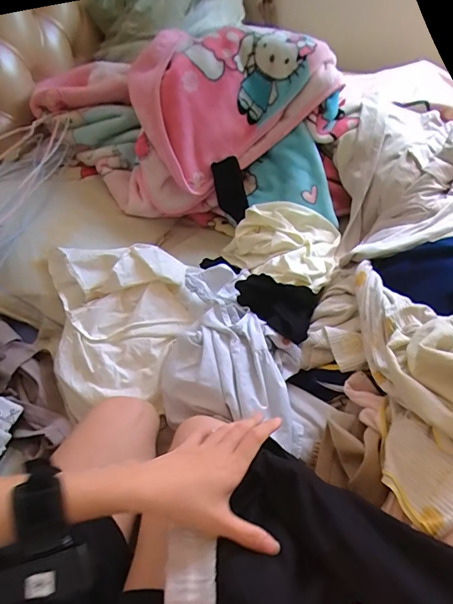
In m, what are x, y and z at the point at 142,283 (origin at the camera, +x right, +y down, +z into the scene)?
(-0.141, -0.030, 0.694)

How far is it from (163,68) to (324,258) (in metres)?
0.47

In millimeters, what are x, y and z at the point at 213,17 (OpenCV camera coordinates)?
(-38, -832, 1219)

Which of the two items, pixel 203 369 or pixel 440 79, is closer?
pixel 203 369

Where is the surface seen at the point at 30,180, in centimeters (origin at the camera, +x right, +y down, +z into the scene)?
(-32.0, -19.9, 68.1)

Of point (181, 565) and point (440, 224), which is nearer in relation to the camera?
point (181, 565)

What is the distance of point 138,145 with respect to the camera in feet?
2.54

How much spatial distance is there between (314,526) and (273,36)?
2.692ft

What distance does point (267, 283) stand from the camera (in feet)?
2.13

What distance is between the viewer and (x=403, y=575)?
0.36 meters

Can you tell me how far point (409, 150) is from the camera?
0.79 metres

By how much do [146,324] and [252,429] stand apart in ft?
1.00

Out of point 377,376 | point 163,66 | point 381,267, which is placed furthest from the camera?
point 163,66

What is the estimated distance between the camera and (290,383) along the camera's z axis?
600 millimetres

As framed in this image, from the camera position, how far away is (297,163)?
827mm

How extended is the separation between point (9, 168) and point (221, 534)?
754mm

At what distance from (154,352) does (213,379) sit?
0.443ft

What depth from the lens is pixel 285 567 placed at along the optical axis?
1.133 feet

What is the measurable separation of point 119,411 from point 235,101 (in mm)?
605

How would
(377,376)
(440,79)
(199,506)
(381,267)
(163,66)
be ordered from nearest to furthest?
1. (199,506)
2. (377,376)
3. (381,267)
4. (163,66)
5. (440,79)

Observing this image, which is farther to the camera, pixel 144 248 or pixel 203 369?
pixel 144 248

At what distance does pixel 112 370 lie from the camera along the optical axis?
62.5 centimetres

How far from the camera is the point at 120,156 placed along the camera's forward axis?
0.81 meters
